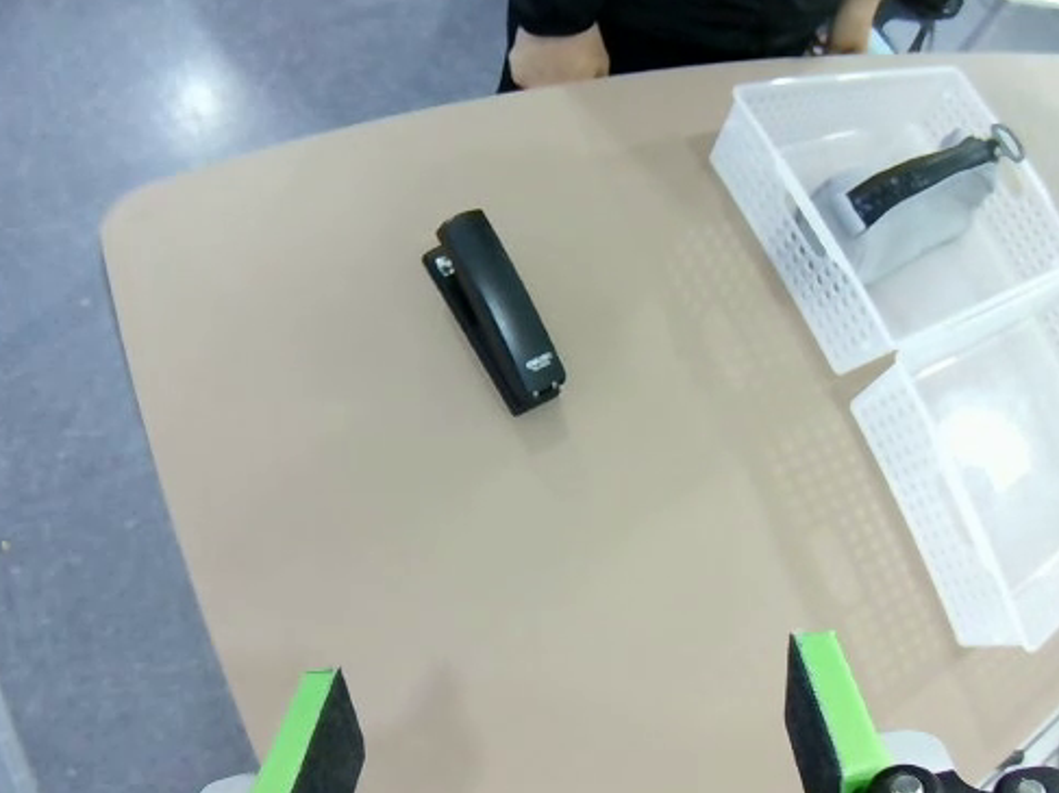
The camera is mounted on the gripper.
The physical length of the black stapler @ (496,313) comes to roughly 120 millimeters.
